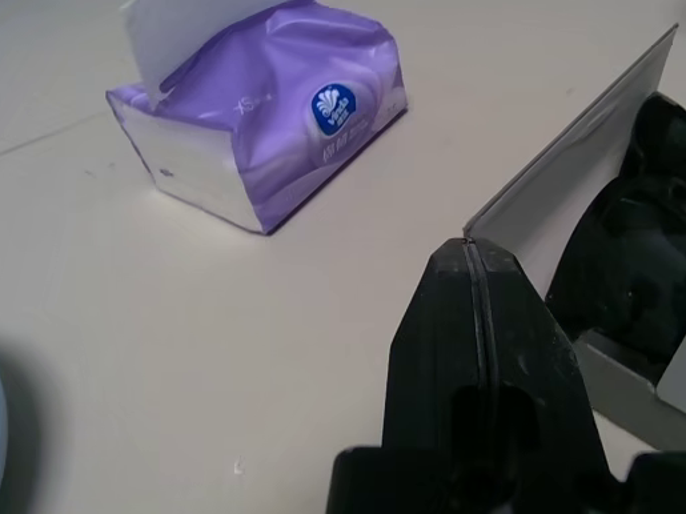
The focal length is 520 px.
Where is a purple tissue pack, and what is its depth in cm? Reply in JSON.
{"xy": [267, 84], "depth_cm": 23.4}
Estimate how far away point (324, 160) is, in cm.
24.7
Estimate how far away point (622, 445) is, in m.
0.146
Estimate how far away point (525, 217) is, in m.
0.154
